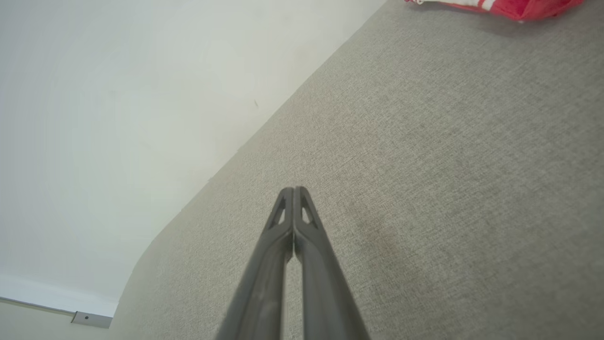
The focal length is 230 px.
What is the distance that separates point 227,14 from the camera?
45.4cm

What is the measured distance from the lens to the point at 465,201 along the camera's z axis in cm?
12.4

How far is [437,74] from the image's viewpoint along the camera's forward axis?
17.8 cm

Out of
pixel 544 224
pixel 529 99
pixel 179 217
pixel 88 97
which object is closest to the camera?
pixel 544 224

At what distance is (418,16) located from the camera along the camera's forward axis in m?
0.236

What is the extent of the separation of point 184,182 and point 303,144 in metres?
0.552

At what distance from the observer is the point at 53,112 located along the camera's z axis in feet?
1.706

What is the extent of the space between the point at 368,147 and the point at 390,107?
0.040 meters

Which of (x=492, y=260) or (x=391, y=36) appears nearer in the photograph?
(x=492, y=260)

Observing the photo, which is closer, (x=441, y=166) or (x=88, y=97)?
(x=441, y=166)

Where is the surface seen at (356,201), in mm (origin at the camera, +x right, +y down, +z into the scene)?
(39, 10, 172)

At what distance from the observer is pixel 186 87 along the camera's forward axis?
529 millimetres

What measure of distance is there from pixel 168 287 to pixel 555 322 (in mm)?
373

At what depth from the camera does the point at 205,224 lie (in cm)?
33.9

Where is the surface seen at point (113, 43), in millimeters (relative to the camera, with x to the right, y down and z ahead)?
(-388, -297, 457)

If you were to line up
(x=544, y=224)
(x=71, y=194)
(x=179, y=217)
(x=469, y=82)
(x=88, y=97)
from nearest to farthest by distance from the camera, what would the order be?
(x=544, y=224) → (x=469, y=82) → (x=179, y=217) → (x=88, y=97) → (x=71, y=194)

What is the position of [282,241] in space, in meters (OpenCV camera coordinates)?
(-0.007, 0.018, 0.078)

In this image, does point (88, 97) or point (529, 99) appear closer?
point (529, 99)

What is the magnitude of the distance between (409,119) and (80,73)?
670 millimetres

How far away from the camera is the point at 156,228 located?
2.529 feet

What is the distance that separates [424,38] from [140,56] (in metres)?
0.547

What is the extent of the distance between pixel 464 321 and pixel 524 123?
10.8 centimetres

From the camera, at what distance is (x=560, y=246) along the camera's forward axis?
0.092 meters
